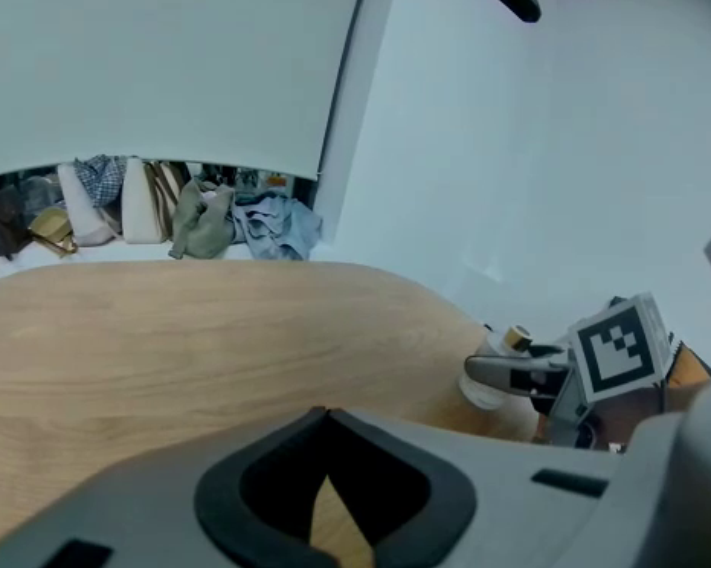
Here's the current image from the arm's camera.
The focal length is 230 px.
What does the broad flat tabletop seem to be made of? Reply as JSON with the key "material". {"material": "wood"}
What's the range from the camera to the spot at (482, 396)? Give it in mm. 236
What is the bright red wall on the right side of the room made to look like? The wall on the right isn't bright red; it is a plain pale white or bluish-white.
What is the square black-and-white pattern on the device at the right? It is a fiducial marker, like an ArUco or AprilTag code.
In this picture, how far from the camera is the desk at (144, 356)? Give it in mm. 166
